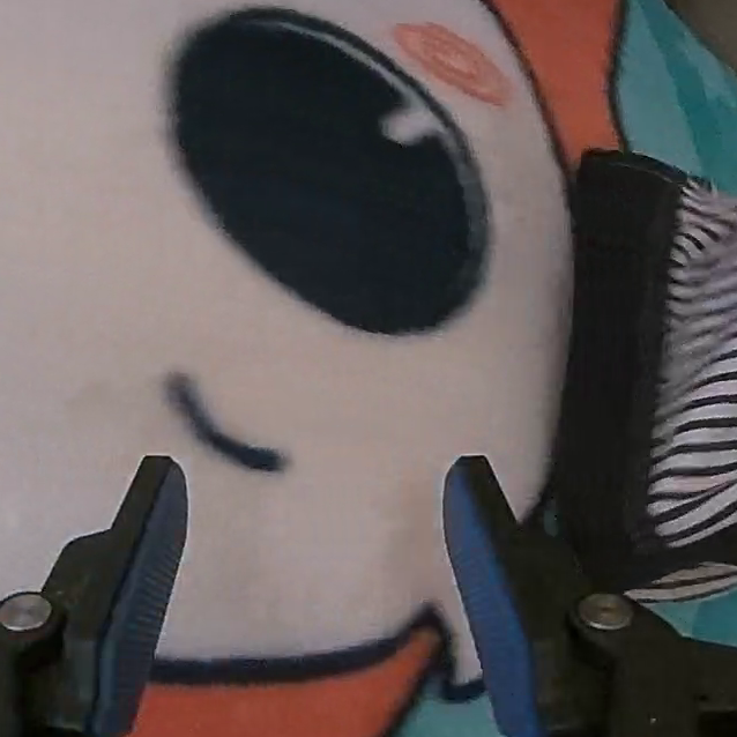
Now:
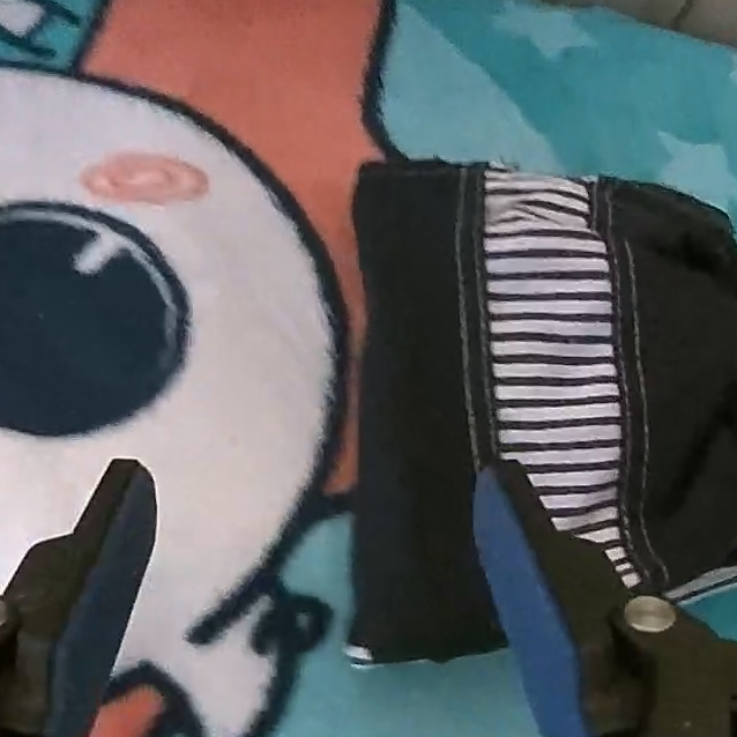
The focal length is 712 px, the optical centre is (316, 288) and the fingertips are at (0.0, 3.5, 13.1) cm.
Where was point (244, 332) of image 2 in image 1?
[528, 268]
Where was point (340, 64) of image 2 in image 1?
[592, 28]
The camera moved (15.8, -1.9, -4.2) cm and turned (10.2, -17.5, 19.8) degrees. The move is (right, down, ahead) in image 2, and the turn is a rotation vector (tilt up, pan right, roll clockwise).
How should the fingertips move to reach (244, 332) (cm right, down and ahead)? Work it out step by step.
Same point in image 1: (528, 268)
Lens distortion: small
Corrected for the turn = (528, 268) rotated by (-10.2, 17.5, -19.8) degrees = (794, 277)
Parallax in x = 794 − 244 = 550 px
Pixels from centre = 794 − 316 = 478 px
Depth = (focal length × move right − pixels from centre × move ahead) / parallax = (712 × 15.8 − 478 × (-4.2)) / 550 = (11249.6 − (-2007.6)) / 550 = 13257.2 / 550 = 24.1 cm
Right of the camera = (x − centre x) × depth / focal length = (244 − 316) × 24.1 / 712 = -2.4 cm
Down from the camera = (y − centre y) × depth / focal length = (332 − 288) × 24.1 / 712 = 1.5 cm
From the fingertips = (right, down, depth) − fingertips = (-2.4, 1.5, 24.1) − (0.0, 3.5, 13.1) = (-2.4, -2.0, 11.0) cm
Between the fingers? no
